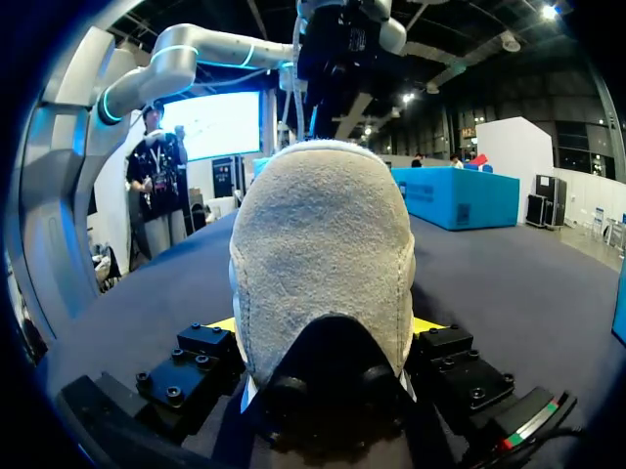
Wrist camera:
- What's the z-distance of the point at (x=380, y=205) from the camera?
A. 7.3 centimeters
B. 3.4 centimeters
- A. 7.3 centimeters
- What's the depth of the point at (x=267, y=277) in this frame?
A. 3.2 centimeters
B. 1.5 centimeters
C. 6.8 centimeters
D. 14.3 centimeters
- C. 6.8 centimeters
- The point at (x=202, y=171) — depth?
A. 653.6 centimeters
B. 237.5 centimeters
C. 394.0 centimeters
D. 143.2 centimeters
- C. 394.0 centimeters
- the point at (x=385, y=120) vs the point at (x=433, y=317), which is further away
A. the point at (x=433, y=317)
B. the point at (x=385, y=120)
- B. the point at (x=385, y=120)
